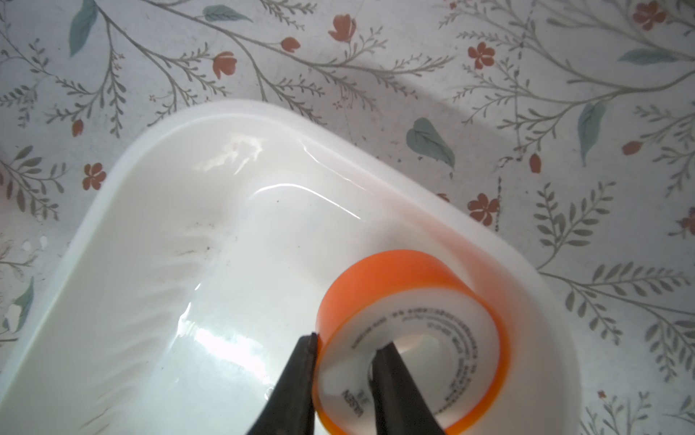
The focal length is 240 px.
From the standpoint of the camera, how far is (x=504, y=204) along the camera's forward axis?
136 millimetres

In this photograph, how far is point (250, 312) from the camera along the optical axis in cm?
14.1

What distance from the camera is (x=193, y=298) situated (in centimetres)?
13.8

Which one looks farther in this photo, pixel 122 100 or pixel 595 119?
pixel 122 100

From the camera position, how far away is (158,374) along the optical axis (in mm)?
140

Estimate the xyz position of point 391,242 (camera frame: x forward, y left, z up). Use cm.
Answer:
(13.9, -2.7, -1.6)

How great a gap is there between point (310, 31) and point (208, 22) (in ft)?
0.213

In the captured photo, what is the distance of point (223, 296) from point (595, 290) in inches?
8.16

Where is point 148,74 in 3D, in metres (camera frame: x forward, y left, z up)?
(0.154, 0.124, 0.082)

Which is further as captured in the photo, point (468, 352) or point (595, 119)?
point (595, 119)

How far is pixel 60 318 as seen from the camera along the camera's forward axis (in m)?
0.081

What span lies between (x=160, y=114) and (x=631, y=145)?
0.275 metres

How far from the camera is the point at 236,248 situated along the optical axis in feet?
0.463

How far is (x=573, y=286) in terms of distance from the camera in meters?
0.133

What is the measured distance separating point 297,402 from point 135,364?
0.114 meters

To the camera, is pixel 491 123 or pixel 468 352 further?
pixel 491 123

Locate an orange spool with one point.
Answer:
[395,279]

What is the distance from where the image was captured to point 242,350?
141 mm
